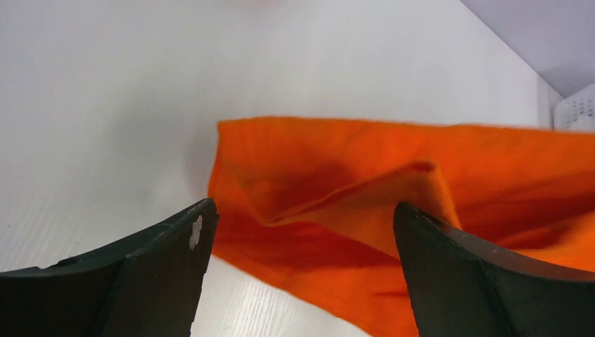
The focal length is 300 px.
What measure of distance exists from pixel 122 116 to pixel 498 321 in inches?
12.35

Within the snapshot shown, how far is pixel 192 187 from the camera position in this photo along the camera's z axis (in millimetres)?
302

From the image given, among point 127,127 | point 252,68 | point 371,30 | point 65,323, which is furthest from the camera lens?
point 371,30

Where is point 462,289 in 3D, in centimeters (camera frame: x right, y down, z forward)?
(4.4, 3.3, 8.3)

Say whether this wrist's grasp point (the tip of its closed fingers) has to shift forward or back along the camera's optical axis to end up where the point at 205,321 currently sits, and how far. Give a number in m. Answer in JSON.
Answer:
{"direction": "forward", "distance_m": 0.140}

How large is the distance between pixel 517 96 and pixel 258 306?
0.656m

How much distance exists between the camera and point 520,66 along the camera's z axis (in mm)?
652

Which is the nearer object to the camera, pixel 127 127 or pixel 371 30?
pixel 127 127

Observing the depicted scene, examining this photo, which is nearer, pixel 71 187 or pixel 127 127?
pixel 71 187

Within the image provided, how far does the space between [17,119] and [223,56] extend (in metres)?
0.192

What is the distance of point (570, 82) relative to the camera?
685mm

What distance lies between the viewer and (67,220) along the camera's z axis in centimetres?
25.2

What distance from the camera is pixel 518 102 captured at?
0.623 m

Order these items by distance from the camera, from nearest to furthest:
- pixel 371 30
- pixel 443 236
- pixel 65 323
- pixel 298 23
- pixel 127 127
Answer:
pixel 65 323
pixel 443 236
pixel 127 127
pixel 298 23
pixel 371 30

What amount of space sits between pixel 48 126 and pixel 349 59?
1.149ft

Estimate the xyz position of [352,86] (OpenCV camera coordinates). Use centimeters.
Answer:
(6.9, -11.3, 41.8)

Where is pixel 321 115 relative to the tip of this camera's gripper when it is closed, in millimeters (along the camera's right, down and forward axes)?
(24, -87, 239)

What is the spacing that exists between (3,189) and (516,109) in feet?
2.573

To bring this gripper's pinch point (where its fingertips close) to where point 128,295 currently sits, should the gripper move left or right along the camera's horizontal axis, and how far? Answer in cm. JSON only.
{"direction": "left", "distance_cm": 4.4}

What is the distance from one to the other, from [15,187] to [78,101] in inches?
3.34

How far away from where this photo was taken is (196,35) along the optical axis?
32.7 centimetres

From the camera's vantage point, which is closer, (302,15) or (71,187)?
(71,187)

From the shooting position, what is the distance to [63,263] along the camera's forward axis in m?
0.078

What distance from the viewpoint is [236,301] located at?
30.5 cm

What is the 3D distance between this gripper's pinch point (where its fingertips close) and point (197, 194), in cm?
18.7

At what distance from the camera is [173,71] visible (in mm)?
310

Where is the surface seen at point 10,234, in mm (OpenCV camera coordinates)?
(-228, 52, 234)
